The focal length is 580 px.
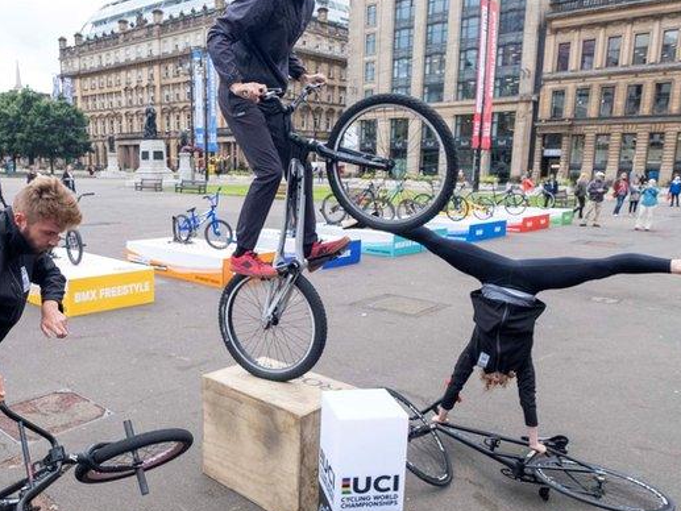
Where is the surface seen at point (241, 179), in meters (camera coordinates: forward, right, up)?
(53.58, -9.30, 7.01)

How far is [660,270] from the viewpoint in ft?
13.1

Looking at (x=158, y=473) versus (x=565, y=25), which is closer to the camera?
(x=158, y=473)

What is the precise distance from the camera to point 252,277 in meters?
4.05

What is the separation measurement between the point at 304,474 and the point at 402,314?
5.43m

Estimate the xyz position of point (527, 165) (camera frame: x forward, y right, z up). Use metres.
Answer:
(63.24, 18.60, 9.13)

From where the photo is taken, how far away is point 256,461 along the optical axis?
374 centimetres

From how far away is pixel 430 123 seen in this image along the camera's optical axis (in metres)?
3.75

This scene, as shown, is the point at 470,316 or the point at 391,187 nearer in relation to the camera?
the point at 391,187

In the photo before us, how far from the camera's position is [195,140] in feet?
176

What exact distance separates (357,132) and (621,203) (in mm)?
25920

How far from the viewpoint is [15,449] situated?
412cm

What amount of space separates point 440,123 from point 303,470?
90.3 inches

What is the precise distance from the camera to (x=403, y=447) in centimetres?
295

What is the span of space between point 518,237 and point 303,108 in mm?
15192

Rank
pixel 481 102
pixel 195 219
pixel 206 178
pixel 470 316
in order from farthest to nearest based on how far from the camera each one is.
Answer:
pixel 206 178 > pixel 481 102 > pixel 195 219 > pixel 470 316

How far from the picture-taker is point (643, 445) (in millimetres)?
4968

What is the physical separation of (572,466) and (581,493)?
0.21 metres

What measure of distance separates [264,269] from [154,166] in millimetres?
43314

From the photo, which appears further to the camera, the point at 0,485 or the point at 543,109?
the point at 543,109

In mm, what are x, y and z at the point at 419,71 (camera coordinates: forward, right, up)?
(66525, 8224, 20042)

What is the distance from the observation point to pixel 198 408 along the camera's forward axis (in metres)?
5.09

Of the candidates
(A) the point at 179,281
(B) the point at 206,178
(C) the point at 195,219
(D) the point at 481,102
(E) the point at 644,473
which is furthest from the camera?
(B) the point at 206,178
